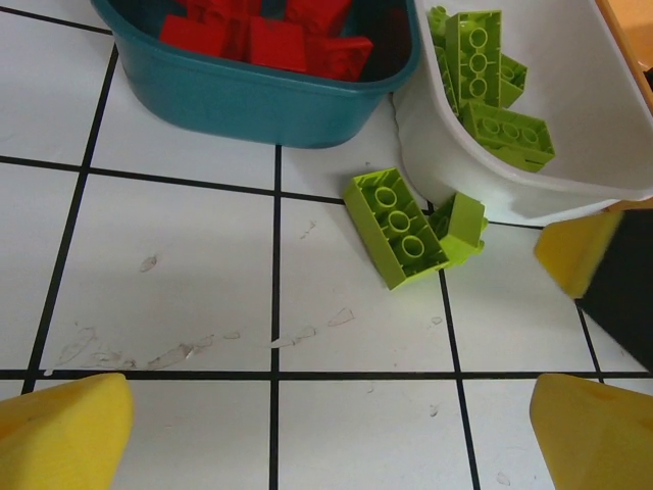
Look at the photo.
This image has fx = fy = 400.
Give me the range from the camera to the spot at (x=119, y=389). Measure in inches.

3.5

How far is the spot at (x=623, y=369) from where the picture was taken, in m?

0.251

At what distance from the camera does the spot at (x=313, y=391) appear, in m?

0.191

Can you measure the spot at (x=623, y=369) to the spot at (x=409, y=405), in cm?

15.4

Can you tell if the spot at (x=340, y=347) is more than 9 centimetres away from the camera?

Yes

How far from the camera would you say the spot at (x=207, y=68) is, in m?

0.171

